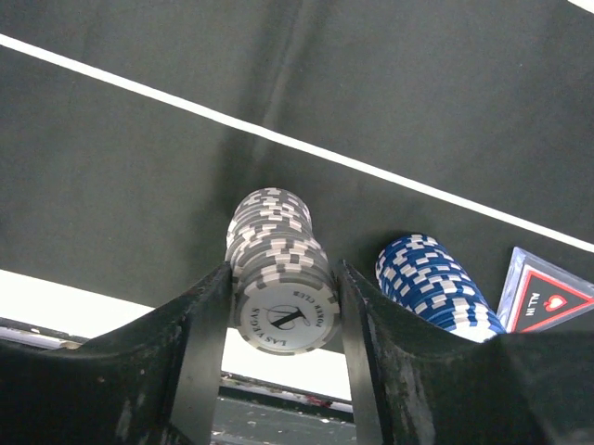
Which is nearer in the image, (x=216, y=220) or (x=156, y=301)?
(x=216, y=220)

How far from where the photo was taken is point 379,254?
204 mm

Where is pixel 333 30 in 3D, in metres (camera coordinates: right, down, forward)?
(0.014, -0.081, 0.150)

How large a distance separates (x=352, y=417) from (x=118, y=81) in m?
0.274

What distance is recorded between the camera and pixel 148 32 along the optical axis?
0.149 metres

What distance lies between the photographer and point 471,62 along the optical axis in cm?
15.8

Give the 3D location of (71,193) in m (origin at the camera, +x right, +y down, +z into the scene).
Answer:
(-0.115, -0.016, 0.181)

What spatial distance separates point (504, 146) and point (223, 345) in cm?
15.8

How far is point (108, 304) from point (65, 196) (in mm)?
71

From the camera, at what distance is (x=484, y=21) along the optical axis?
15.1 cm

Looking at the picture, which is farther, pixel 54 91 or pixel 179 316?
pixel 54 91

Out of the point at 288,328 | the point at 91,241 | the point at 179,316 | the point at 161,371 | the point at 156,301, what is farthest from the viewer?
the point at 156,301

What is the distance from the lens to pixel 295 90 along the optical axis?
0.529ft

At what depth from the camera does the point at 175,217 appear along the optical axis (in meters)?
0.189

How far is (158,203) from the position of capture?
7.29 inches

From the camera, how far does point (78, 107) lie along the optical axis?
0.162 m

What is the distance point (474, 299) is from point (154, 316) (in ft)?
0.416

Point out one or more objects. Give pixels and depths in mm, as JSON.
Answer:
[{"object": "red triangular marker", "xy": [543, 297], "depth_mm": 211}]
